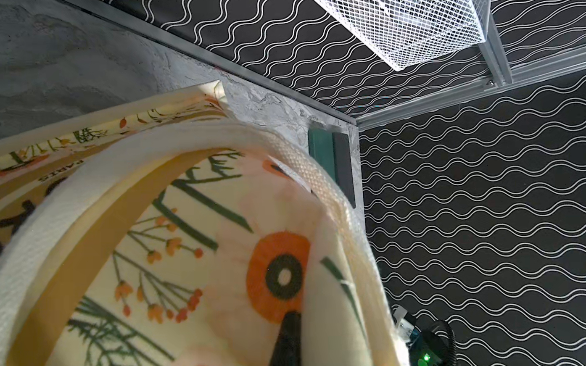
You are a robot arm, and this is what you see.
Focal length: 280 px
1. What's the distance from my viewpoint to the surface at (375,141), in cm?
90.8 centimetres
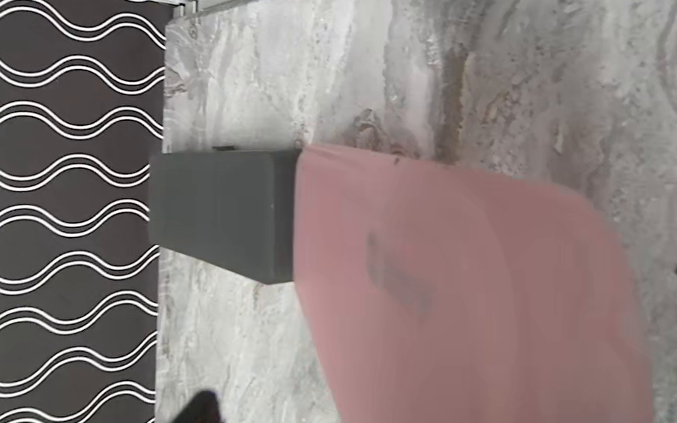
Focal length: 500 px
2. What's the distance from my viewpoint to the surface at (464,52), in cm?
19.4 centimetres
